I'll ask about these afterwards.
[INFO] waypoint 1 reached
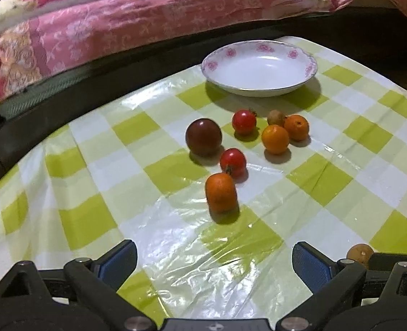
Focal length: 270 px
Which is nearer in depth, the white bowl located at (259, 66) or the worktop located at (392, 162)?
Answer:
the worktop
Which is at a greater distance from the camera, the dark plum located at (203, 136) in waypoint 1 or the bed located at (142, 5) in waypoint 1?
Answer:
the bed
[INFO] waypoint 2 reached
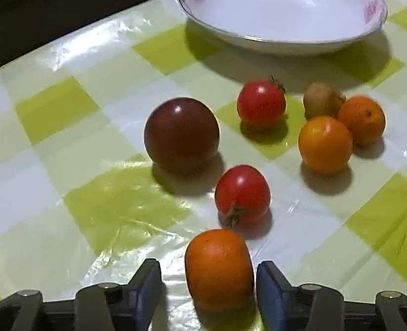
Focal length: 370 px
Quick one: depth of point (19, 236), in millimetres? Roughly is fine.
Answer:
189 mm
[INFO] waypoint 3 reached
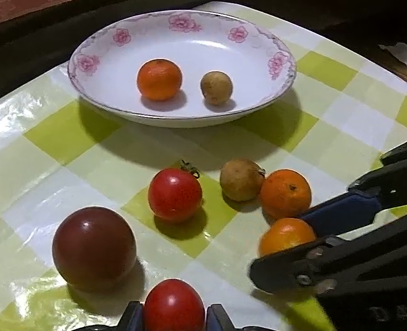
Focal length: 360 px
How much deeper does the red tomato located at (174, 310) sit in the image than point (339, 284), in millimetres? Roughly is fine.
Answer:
38 mm
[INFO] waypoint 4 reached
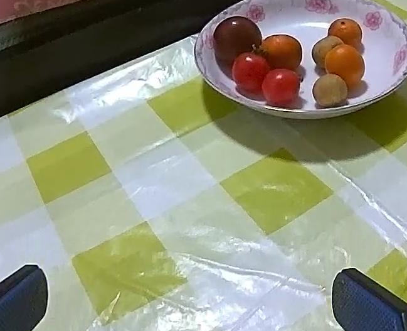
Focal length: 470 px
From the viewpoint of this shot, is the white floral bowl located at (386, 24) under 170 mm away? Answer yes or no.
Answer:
no
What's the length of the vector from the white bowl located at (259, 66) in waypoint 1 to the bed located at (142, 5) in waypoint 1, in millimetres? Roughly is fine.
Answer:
235 mm
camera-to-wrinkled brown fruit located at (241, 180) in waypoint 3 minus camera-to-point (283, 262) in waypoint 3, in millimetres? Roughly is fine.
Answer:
62 mm
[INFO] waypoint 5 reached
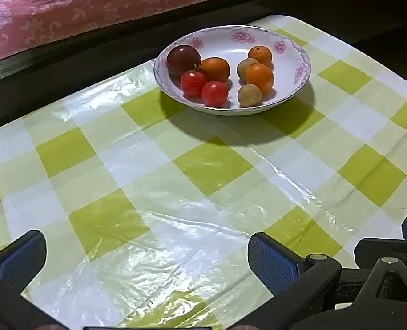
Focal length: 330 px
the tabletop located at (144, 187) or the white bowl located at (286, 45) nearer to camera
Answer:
the tabletop
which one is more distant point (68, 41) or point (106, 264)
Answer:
point (68, 41)
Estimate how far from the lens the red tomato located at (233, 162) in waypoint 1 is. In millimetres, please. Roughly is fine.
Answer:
273 mm
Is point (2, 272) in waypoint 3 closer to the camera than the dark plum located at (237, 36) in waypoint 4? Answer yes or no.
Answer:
yes
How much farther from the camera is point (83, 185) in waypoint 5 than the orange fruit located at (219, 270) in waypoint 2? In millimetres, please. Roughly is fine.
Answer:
163 mm
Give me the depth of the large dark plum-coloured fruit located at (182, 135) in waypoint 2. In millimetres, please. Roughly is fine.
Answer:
194 mm
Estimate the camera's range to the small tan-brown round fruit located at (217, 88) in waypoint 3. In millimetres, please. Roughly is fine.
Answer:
263 mm
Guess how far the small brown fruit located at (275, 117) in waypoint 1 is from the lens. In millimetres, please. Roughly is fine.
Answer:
320 mm
